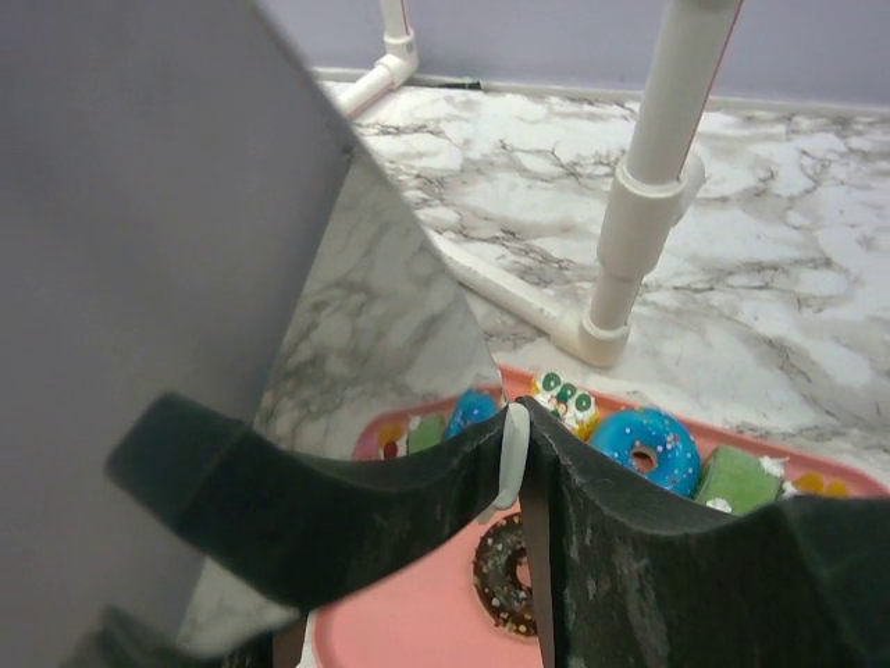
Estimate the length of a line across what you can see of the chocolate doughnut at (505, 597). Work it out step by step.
True size ≈ 2.5 cm
Edge pixels: (473, 582), (517, 576)
Apparent size = √((517 - 473)² + (582 - 576)²) = 44 px
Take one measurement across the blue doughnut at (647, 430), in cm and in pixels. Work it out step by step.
True size ≈ 6.2 cm
Edge pixels: (606, 417), (700, 471)
Apparent size = √((700 - 606)² + (471 - 417)²) = 108 px
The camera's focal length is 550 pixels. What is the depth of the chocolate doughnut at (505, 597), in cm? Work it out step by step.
Distance from the camera = focal length × true size / apparent size = 550 × 2.5 / 44 = 31.2 cm
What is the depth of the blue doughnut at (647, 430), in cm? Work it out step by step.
Distance from the camera = focal length × true size / apparent size = 550 × 6.2 / 108 = 31.6 cm
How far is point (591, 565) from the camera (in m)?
0.064
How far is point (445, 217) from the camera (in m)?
0.494
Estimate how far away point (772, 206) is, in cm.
46.2
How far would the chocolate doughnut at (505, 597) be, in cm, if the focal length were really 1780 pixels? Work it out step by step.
Distance from the camera = focal length × true size / apparent size = 1780 × 2.5 / 44 = 101.1 cm
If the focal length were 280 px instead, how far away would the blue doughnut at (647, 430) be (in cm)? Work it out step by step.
Distance from the camera = focal length × true size / apparent size = 280 × 6.2 / 108 = 16.1 cm
